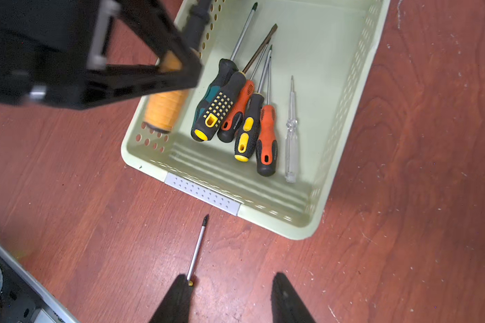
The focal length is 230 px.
Counting only the direction the gripper points, the pale green bin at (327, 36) is ahead of the jaw tips by 11 inches.
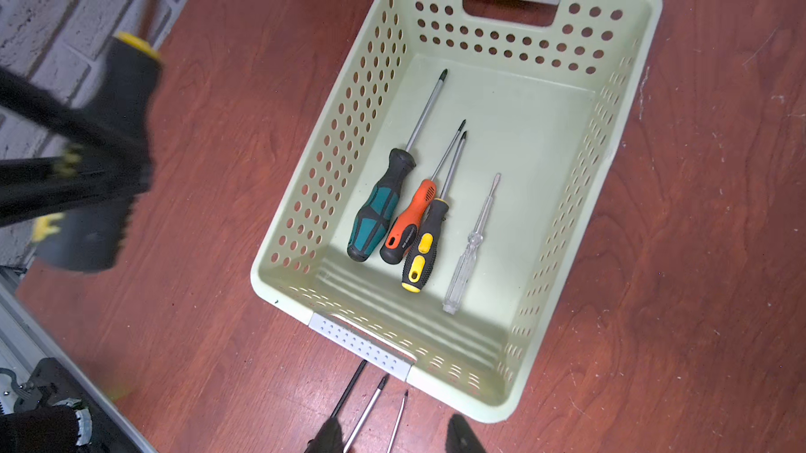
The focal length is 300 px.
Counting only the direction the gripper points, the pale green bin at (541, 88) is ahead of the jaw tips by 11 inches.
